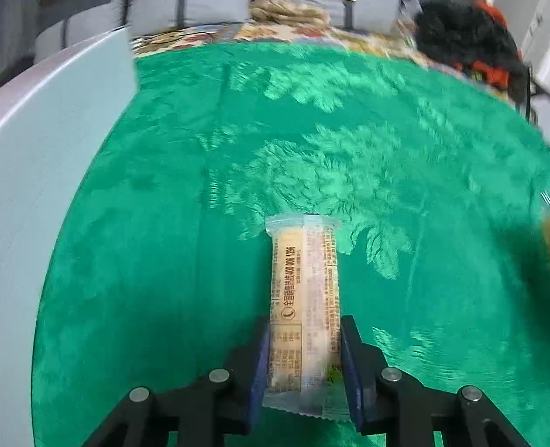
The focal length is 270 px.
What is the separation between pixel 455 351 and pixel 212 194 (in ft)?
0.622

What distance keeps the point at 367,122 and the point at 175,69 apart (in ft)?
0.971

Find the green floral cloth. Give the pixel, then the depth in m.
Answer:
(160, 287), 0.143 m

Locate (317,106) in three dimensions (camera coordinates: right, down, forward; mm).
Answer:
(43, -128, 272)

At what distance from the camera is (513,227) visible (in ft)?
0.609

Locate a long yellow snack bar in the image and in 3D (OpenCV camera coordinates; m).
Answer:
(304, 291), at (0.013, 0.031, 0.121)

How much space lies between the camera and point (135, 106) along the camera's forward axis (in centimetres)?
27.8

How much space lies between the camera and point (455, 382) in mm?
109

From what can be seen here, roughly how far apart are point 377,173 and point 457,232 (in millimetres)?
81

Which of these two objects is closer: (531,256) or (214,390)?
(214,390)

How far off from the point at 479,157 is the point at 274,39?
2.355 ft

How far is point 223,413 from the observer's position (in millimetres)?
61

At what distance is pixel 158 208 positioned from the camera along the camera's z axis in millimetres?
178

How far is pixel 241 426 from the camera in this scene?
2.30 inches

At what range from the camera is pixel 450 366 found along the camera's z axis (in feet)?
0.377

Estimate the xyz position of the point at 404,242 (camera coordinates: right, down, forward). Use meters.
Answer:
(0.087, 0.011, 0.167)

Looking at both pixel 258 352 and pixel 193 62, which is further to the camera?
pixel 193 62

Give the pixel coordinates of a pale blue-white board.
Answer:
[8, 226]

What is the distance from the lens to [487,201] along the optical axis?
203 mm
